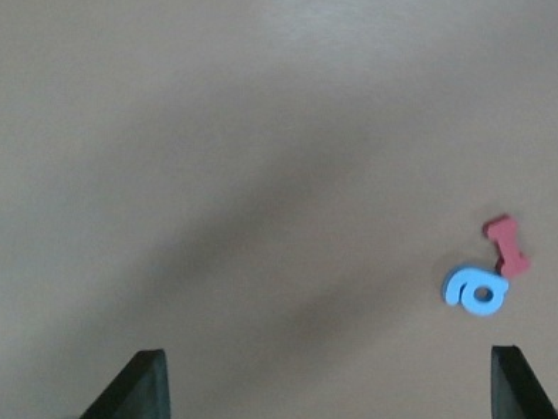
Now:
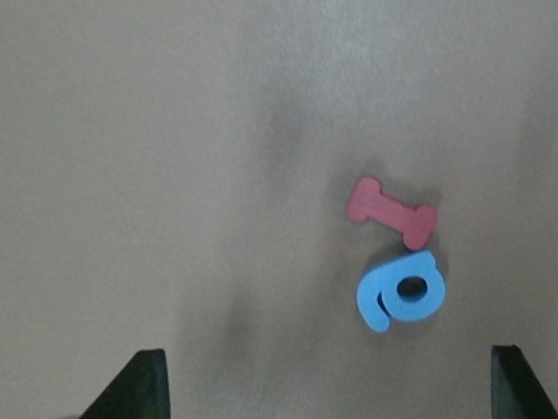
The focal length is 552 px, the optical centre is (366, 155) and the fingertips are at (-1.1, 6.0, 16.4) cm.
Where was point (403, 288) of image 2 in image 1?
[479, 291]
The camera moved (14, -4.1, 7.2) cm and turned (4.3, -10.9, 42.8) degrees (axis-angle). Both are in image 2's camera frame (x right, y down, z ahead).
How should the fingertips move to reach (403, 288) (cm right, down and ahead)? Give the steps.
In image 1: (479, 291)
Lens distortion: small
Without the rotation = (479, 291) rotated by (-4.3, 10.9, -42.8) degrees = (673, 180)
Shift in x = 673 − 403 = 270 px
Pixels from centre = 673 − 366 = 307 px
Depth = (focal length × move right − pixels from centre × move ahead) ÷ shift = (552 × 14 − 307 × 7.2) ÷ 270 = (7728 − 2210.4) ÷ 270 = 5517.6 ÷ 270 = 20.4 cm
Right of the camera = (x − centre x) × depth ÷ focal length = (403 − 366) × 20.4 ÷ 552 = 1.4 cm
Down from the camera = (y − centre y) × depth ÷ focal length = (288 − 155) × 20.4 ÷ 552 = 4.9 cm
Offset = (right, down, depth) − fingertips = (1.4, 4.9, 20.4) − (-1.1, 6.0, 16.4) = (2.5, -1.1, 4.0) cm
Would the fingertips close on that exact spot? no
